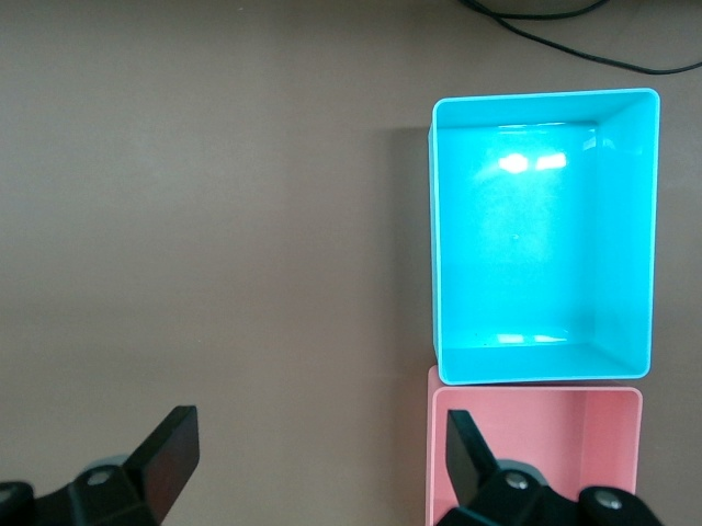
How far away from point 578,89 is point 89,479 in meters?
0.630

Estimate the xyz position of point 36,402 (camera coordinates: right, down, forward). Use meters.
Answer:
(-0.460, 0.200, 0.610)

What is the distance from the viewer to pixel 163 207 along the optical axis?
0.575 m

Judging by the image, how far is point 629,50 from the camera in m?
0.536

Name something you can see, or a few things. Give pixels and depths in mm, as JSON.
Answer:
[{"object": "blue bin", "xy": [543, 263], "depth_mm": 569}, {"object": "pink bin", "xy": [547, 460], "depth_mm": 595}]

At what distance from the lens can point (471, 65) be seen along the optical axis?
544 mm

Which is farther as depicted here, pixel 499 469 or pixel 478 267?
pixel 478 267

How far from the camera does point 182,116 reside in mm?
561

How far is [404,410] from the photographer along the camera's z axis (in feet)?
1.953

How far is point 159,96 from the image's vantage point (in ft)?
1.834

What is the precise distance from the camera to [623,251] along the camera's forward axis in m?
0.507

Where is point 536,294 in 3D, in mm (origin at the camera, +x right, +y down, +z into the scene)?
(248, 40, 573)

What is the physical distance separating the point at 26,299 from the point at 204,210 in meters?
0.288

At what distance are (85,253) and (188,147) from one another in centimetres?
20.9

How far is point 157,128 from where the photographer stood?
0.564 meters

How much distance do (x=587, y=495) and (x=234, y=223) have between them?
0.535 m
